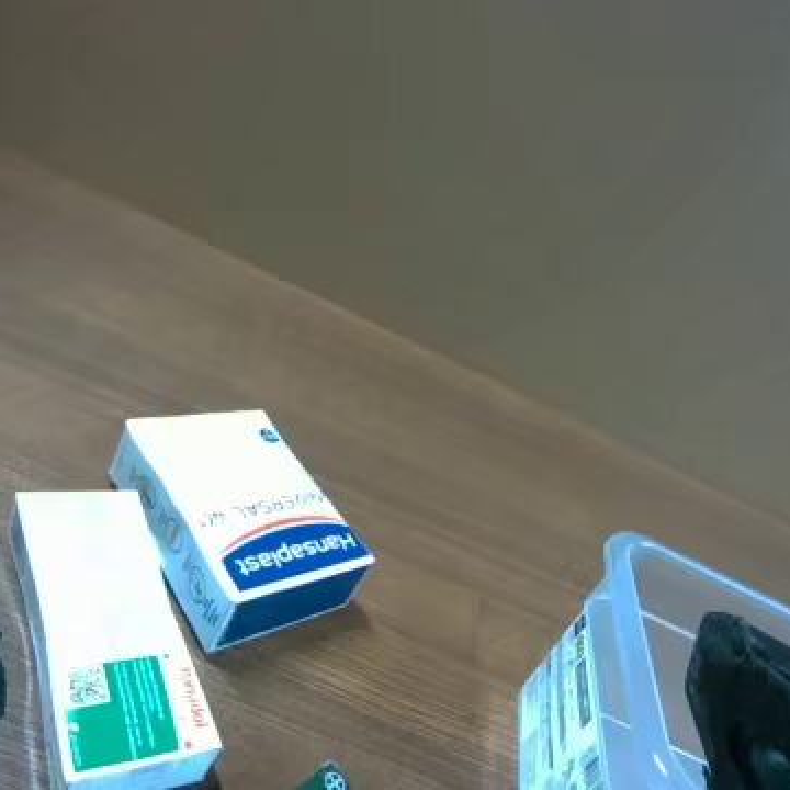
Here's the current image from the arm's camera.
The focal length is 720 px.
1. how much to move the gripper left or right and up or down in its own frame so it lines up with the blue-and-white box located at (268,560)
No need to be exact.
left: 3 centimeters; down: 12 centimeters
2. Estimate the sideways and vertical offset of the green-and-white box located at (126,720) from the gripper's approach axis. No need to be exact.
left: 7 centimeters; down: 12 centimeters
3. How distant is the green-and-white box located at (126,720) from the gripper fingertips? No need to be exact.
about 17 centimeters
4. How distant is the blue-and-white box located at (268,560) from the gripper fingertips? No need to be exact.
about 20 centimeters
